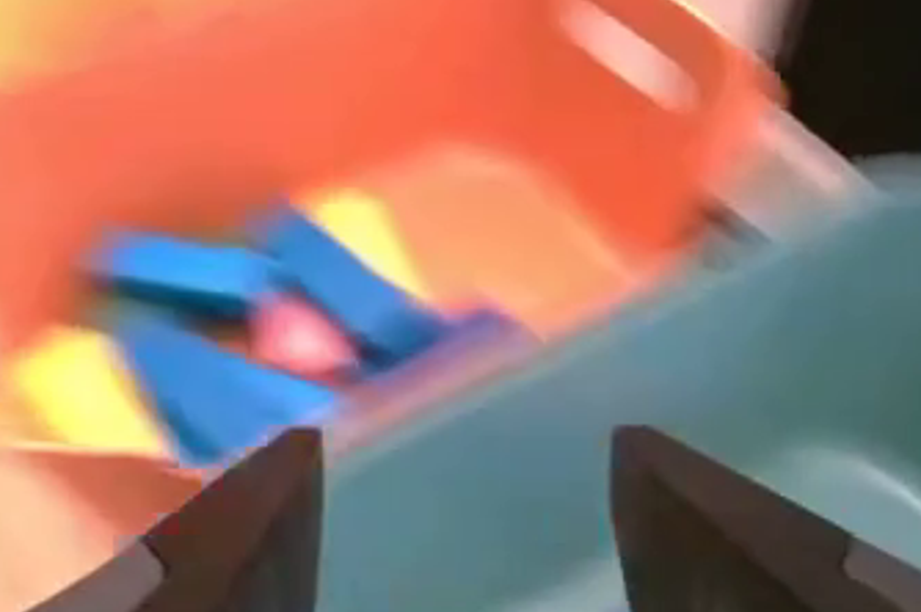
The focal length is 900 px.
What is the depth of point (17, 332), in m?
0.340
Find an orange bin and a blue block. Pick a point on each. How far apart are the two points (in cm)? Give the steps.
Orange bin: at (472, 78), depth ≈ 41.6 cm
Blue block: at (208, 279), depth ≈ 35.7 cm
Gap in the image plane ≈ 14.6 cm
Depth gap = 41.6 - 35.7 = 5.9 cm
Total distance = √(gap in the image plane² + depth gap²) = √(14.6² + 5.9²) = 15.7 cm
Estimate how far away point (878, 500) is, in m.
0.308
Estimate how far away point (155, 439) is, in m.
0.329
